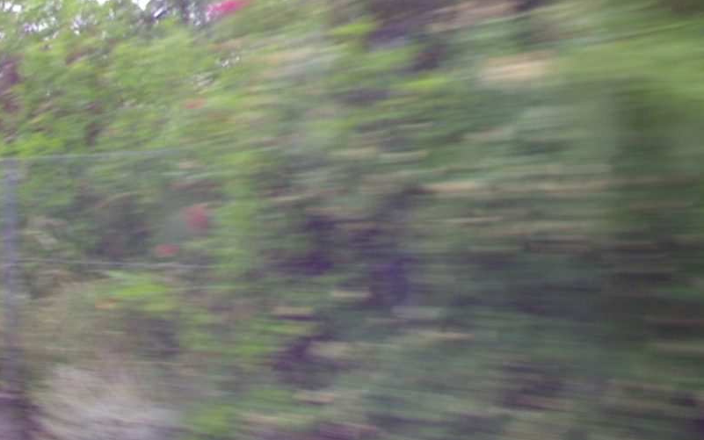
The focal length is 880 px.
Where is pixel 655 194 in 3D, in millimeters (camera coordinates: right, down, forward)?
(759, -67, 2305)

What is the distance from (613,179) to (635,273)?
14.7 inches

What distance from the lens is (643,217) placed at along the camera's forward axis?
237 centimetres

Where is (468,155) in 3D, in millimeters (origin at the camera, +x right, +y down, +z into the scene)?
(376, -209, 2907)

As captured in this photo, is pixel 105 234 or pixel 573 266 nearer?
pixel 573 266

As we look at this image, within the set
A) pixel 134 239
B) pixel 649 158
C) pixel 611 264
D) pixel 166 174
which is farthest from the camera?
pixel 134 239

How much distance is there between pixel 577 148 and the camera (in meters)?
2.49

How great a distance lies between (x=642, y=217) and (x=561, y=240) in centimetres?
20

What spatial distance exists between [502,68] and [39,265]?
4024 mm

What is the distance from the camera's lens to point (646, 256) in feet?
8.19

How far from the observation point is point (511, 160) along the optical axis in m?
2.70

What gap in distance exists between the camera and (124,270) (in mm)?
5138

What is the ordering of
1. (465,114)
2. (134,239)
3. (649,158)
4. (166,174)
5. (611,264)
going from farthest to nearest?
(134,239) → (166,174) → (465,114) → (611,264) → (649,158)

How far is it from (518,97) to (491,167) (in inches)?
9.3

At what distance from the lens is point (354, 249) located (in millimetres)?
3268

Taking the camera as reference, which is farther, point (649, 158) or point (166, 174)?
point (166, 174)

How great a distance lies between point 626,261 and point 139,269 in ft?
11.4

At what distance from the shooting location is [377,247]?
364cm

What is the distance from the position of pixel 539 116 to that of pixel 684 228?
0.67m

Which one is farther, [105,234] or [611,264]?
[105,234]

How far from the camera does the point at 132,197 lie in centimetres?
572

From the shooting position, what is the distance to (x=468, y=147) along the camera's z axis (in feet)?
8.89

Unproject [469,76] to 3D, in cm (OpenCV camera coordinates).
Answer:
(36, -43, 273)
